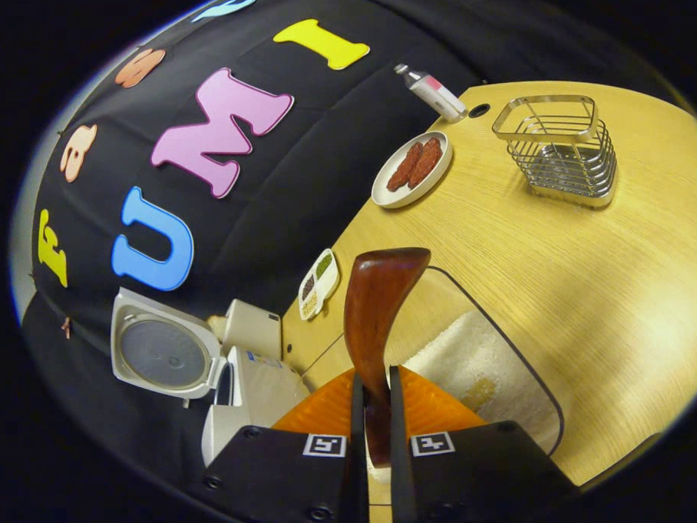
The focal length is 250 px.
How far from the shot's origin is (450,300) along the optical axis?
25.2cm

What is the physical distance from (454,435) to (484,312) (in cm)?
17.8

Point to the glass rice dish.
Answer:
(489, 363)

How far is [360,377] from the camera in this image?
11.1cm

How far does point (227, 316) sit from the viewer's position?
579mm

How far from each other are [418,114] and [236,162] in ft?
1.76

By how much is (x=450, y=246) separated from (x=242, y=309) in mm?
539

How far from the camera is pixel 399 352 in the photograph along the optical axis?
275mm

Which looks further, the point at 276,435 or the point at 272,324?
the point at 272,324

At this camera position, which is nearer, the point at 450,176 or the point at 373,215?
the point at 450,176

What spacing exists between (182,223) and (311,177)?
0.41m

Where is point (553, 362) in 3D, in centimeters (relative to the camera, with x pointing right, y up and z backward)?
(15.7, -9.1, -12.5)

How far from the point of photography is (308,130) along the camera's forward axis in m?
0.56

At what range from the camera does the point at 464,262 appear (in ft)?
0.85

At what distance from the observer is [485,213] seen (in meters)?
0.26

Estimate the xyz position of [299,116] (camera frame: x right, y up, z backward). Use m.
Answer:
(-0.141, 0.430, -0.531)

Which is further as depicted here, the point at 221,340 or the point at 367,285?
the point at 221,340

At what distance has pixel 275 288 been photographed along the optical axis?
0.75 meters
